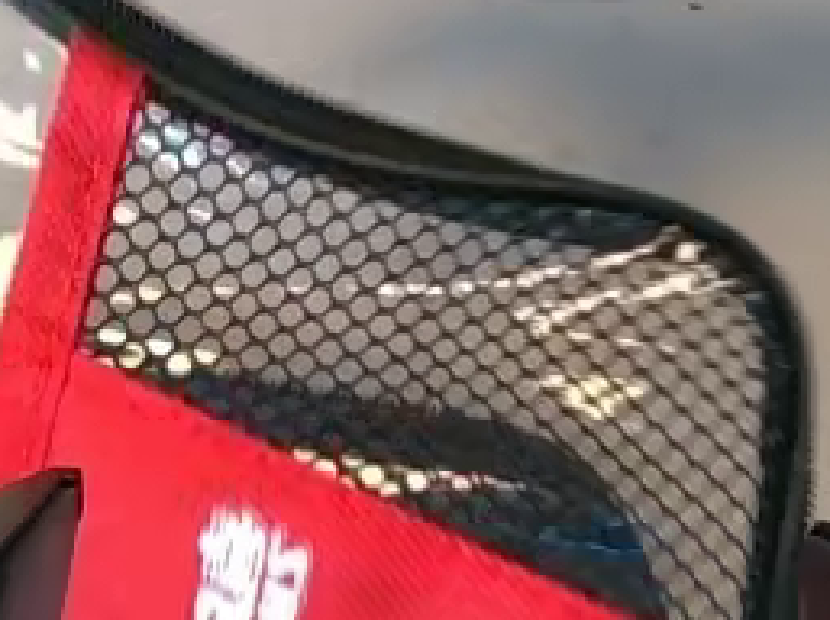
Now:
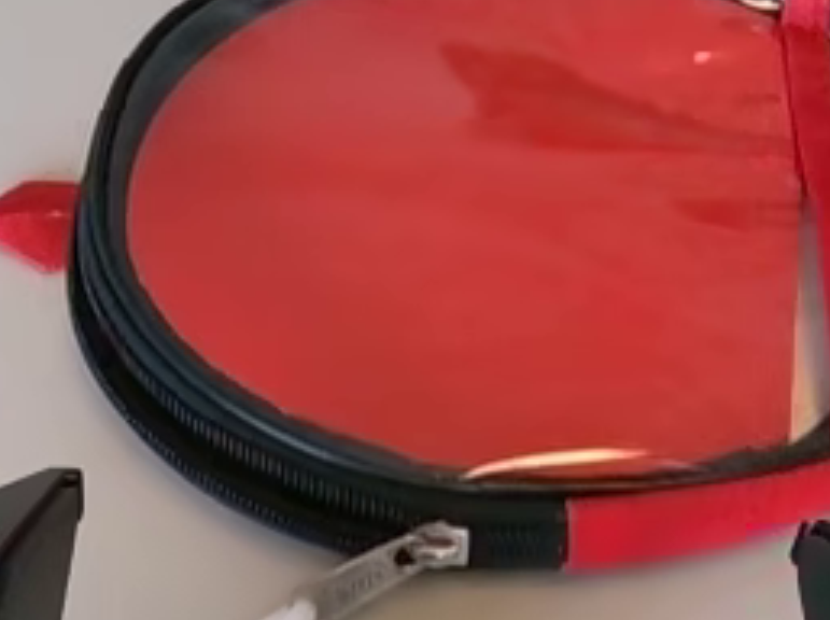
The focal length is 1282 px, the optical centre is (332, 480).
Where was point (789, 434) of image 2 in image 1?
out of view
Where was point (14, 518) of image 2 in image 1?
on the gripper
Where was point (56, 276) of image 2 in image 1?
out of view
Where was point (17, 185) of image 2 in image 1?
out of view
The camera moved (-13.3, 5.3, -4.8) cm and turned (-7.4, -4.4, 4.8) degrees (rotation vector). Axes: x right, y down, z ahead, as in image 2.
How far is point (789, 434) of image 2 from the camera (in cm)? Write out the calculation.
Same point in image 1: out of view, so can't triangulate
Estimated depth ~ 23.8 cm
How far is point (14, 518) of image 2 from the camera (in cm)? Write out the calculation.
Same point in image 1: it moves with the camera, so can't triangulate
Estimated depth ~ 10.9 cm
